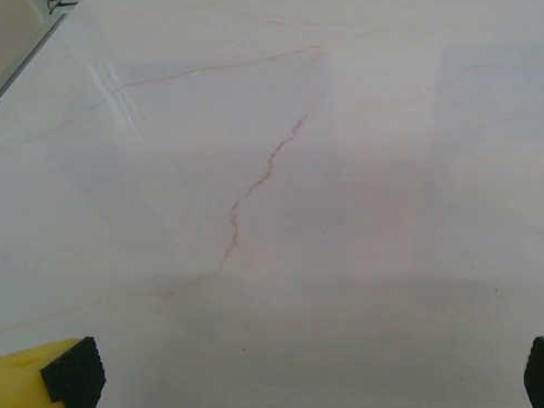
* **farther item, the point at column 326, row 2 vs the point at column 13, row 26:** point at column 13, row 26
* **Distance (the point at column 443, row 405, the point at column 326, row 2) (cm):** 26.4
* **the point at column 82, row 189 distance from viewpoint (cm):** 22.3
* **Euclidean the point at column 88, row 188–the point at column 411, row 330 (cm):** 16.7
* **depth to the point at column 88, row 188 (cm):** 22.3
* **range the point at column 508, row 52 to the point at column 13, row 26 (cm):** 41.1
